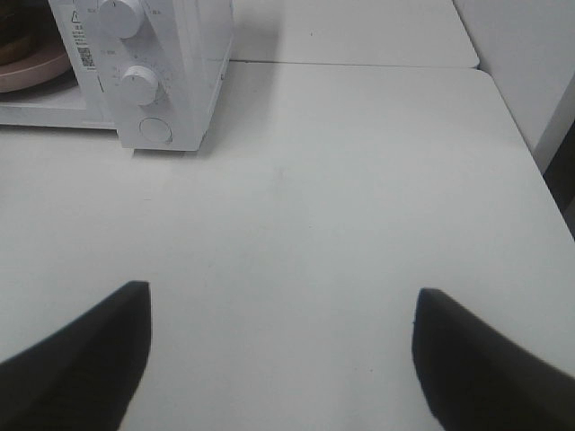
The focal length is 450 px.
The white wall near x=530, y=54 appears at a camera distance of 56 centimeters.
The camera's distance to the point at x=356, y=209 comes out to 48 centimeters.
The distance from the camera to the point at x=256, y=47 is 73 centimeters.
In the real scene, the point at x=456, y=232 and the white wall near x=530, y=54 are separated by 27 centimeters, point to point.
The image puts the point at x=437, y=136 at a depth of 57 centimeters.
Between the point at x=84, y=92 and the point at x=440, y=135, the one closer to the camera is the point at x=84, y=92.
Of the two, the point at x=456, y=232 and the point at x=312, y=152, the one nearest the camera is the point at x=456, y=232.
